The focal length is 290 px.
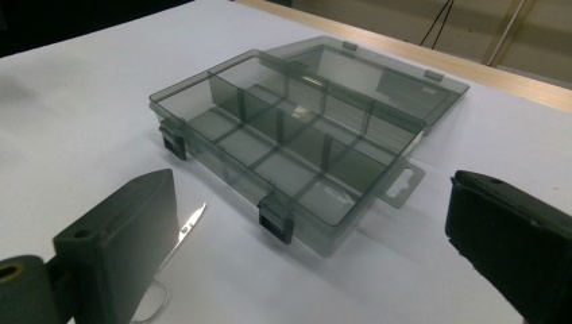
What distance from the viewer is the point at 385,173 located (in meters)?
0.187

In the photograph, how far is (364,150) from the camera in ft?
0.859

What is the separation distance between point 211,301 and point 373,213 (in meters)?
0.125

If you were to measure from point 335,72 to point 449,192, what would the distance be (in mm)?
192

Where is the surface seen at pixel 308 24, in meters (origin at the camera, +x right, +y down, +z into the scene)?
(0.040, -0.239, 0.511)

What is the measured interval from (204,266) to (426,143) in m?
0.218

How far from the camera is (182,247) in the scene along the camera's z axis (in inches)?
7.72

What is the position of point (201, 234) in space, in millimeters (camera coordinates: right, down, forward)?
(-58, 50, 204)

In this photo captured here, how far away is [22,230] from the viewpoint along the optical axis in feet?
0.673

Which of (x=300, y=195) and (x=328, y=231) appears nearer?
(x=328, y=231)

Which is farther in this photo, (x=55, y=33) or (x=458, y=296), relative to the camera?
(x=55, y=33)

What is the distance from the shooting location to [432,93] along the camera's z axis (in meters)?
0.319

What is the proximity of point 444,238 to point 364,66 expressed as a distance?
22.9cm

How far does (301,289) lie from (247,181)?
0.076 meters

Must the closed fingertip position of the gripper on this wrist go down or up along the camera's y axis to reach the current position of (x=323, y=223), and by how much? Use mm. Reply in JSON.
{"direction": "down", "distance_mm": 28}

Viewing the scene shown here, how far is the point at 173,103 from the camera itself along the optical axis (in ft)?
0.881

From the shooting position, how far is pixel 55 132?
280 millimetres

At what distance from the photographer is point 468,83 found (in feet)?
1.128

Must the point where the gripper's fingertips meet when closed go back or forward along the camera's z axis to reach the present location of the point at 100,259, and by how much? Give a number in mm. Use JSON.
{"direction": "back", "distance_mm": 56}

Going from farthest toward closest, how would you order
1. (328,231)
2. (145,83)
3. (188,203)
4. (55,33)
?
(55,33), (145,83), (188,203), (328,231)

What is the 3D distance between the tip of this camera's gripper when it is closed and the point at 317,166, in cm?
13.3

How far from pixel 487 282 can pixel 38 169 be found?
13.70 inches

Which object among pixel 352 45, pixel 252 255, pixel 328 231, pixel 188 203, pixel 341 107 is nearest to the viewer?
pixel 328 231

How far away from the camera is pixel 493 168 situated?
9.78 inches

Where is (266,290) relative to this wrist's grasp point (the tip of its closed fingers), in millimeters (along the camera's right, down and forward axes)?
(-20, 71, 64)

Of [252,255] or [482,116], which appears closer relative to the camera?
[252,255]

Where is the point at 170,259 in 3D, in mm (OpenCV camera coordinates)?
(-75, 64, 190)
